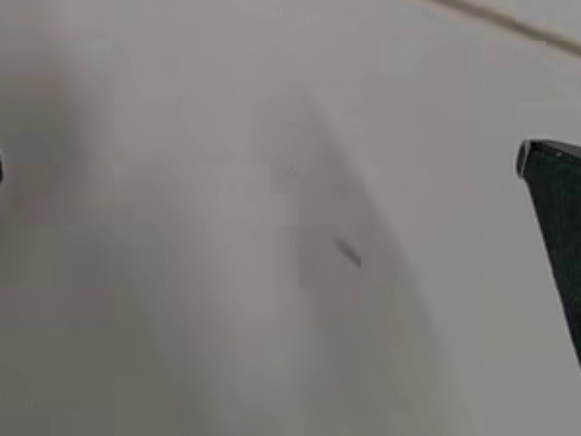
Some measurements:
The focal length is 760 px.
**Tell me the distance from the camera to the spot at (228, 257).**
By my estimate, the spot at (228, 257) is 6.0 inches from the camera.

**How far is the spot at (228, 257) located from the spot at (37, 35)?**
In the real scene, the spot at (228, 257) and the spot at (37, 35) are separated by 2.8 inches, point to point.

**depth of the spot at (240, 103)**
The range from the camera to the spot at (240, 103) is 6.8 inches.

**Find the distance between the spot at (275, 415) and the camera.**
The range from the camera to the spot at (275, 415) is 5.4 inches.

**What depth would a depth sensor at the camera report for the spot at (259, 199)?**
In this image, the depth of the spot at (259, 199) is roughly 6.3 inches.

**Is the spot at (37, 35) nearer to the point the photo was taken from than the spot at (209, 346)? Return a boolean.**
False

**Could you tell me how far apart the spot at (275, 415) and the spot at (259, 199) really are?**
The spot at (259, 199) lies at a distance from the spot at (275, 415) of about 1.7 inches.

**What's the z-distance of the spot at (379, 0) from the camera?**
From the viewpoint of this photo, the spot at (379, 0) is 7.9 inches away.

